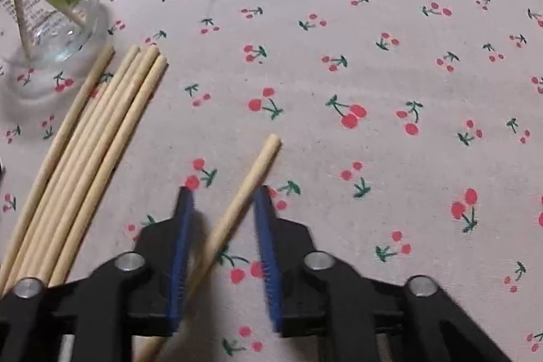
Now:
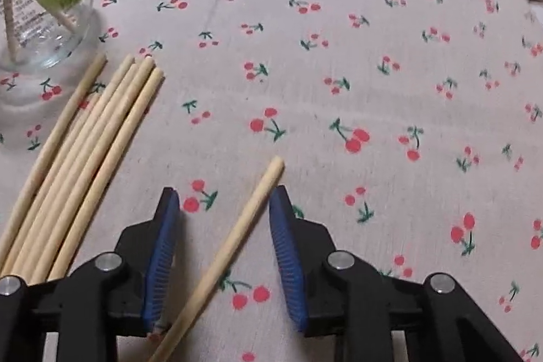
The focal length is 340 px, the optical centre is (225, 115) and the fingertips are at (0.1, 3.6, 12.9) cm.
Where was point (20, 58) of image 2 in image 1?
[33, 55]
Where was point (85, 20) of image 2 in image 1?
[93, 14]
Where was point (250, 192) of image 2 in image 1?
[247, 170]
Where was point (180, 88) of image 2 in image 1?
[182, 74]
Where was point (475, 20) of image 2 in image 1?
out of view
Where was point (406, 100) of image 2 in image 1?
[404, 75]
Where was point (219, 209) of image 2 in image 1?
[218, 186]
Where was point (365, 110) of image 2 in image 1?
[362, 87]
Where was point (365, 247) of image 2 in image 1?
[361, 222]
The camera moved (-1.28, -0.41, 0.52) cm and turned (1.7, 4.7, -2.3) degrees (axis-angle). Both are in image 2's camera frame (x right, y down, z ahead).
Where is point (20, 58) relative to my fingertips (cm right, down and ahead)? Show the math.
Same point in image 1: (33, 55)
Lens distortion: too large to triangulate
Estimated depth ≈ 16.7 cm
Right of the camera ≈ -11.8 cm
Down from the camera ≈ -3.3 cm
Offset = (right, down, depth) − fingertips = (-11.8, -3.3, 16.7) − (0.1, 3.6, 12.9) = (-11.9, -6.9, 3.8) cm
Is that point where the fingertips would close? no
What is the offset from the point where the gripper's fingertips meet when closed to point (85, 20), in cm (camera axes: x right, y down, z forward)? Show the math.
Same point in image 1: (93, 14)
Lens distortion: significant, but it mostly cancels in the depth
Corrected for the turn = (93, 14) rotated by (-1.7, -4.7, 2.3) degrees = (65, 16)
Disparity in x = 65 − 85 = -20 px
Pixels from centre = 65 − 225 = -160 px
Depth = (focal length × move right − pixels from centre × move ahead) ÷ disparity = (340 × (-1.28) − (-160) × 0.52) ÷ (-20) = (-435.2 − (-83.2)) ÷ (-20) = -352 ÷ (-20) = 17.6 cm
Right of the camera ≈ -8.0 cm
Down from the camera ≈ -5.4 cm
Offset = (right, down, depth) − fingertips = (-8.0, -5.4, 17.6) − (0.1, 3.6, 12.9) = (-8.1, -9.0, 4.7) cm
Is that point where the fingertips would close? no
